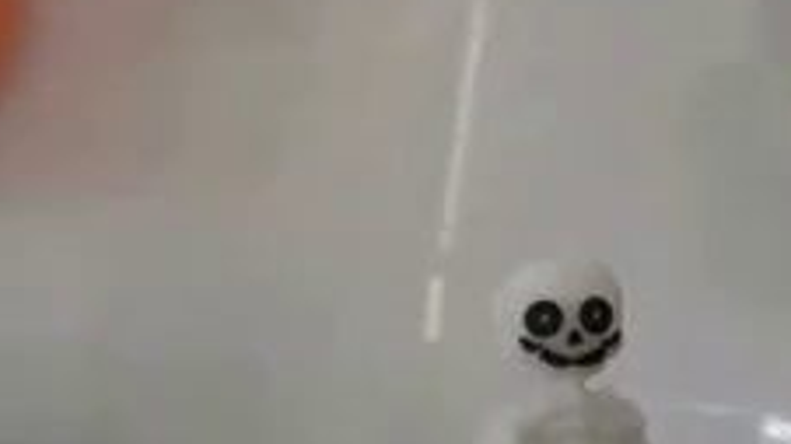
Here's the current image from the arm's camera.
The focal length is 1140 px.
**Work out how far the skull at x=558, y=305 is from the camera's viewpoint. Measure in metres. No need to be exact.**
The skull at x=558, y=305 sits about 0.10 m away.

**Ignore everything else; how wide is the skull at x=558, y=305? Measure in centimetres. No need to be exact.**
I'd put it at 1 cm.

